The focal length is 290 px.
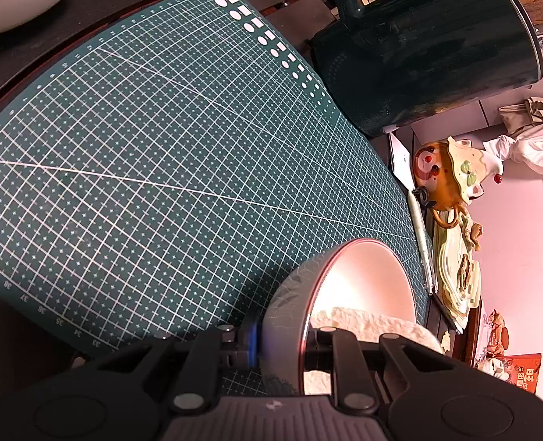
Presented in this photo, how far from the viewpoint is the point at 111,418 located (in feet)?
0.147

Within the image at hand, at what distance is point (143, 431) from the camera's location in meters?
0.043

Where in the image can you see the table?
[15, 333]

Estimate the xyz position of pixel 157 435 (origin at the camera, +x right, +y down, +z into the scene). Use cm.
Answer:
(-2.3, 4.2, 4.3)

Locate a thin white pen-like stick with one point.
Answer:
[423,236]

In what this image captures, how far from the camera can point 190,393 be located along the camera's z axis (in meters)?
0.058

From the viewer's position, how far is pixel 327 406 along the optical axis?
0.054m

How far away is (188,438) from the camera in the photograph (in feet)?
0.142

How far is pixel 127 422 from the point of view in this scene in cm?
4.5

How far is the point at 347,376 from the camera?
0.065 meters

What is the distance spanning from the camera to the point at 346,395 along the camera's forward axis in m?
0.057
